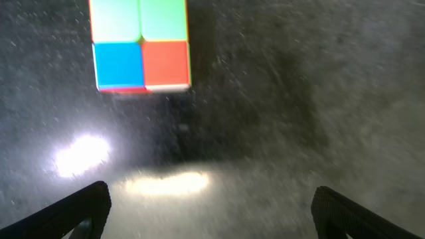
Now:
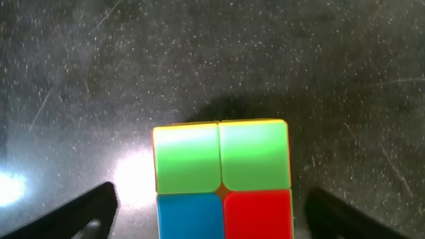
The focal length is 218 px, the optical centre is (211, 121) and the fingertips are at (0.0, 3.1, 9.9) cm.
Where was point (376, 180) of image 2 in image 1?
[260, 74]
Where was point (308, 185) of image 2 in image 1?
[215, 77]
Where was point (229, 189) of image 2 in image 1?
[145, 40]
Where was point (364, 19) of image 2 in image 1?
out of view
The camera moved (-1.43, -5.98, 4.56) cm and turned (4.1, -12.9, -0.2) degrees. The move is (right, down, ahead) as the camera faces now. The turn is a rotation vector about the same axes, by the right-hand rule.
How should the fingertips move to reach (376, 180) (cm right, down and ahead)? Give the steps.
Same point in image 1: (260, 74)
Lens distortion: small
Corrected for the turn = (260, 74) rotated by (-4.1, 12.9, 0.2) degrees = (314, 87)
Parallax in y = 87 - 180 = -93 px
Pixels from centre = 87 - 121 = -34 px
Depth = (focal length * move down - pixels from centre * move ahead) / parallax = (218 * (-5.98) - (-34) * 4.56) / (-93) = (-1303.64 - (-155.04)) / (-93) = -1148.6 / (-93) = 12.4 cm
Right of the camera = (x - centre x) * depth / focal length = (376 - 211) * 12.4 / 218 = 9.4 cm
Down from the camera = (y - centre y) * depth / focal length = (180 - 121) * 12.4 / 218 = 3.4 cm
From the fingertips = (right, down, depth) - fingertips = (9.4, 3.4, 12.4) - (0.0, 3.1, 9.9) = (9.4, 0.3, 2.5) cm
Would closing now pinch that exact spot? no
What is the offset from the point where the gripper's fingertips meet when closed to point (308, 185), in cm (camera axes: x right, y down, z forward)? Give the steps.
Same point in image 1: (215, 77)
Lens distortion: small
Corrected for the turn = (215, 77) rotated by (-4.1, 12.9, 0.2) degrees = (265, 92)
Parallax in y = 92 - 185 = -93 px
Pixels from centre = 92 - 121 = -29 px
Depth = (focal length * move down - pixels from centre * move ahead) / parallax = (218 * (-5.98) - (-29) * 4.56) / (-93) = (-1303.64 - (-132.24)) / (-93) = -1171.4 / (-93) = 12.6 cm
Right of the camera = (x - centre x) * depth / focal length = (308 - 211) * 12.6 / 218 = 5.6 cm
Down from the camera = (y - centre y) * depth / focal length = (185 - 121) * 12.6 / 218 = 3.7 cm
From the fingertips = (right, down, depth) - fingertips = (5.6, 3.7, 12.6) - (0.0, 3.1, 9.9) = (5.6, 0.6, 2.7) cm
Would closing now pinch that exact spot? no
